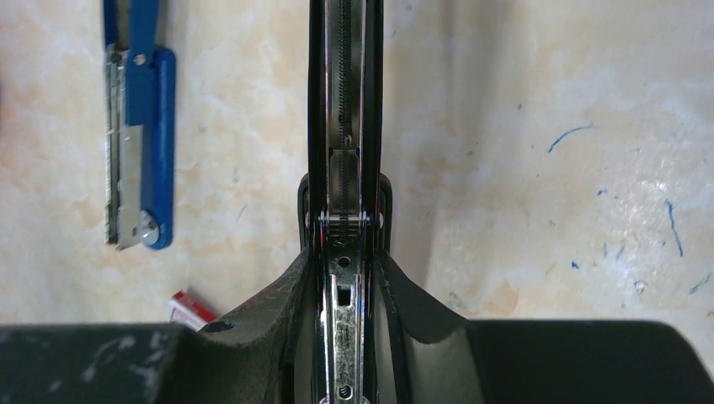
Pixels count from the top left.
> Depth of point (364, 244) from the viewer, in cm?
approx. 12.4 cm
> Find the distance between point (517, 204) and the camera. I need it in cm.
approx. 16.7 cm
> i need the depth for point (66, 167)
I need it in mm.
approx. 319 mm
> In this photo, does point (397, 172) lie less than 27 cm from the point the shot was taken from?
yep
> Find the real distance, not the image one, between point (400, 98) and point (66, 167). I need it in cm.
approx. 31.4 cm
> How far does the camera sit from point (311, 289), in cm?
approx. 11.2 cm
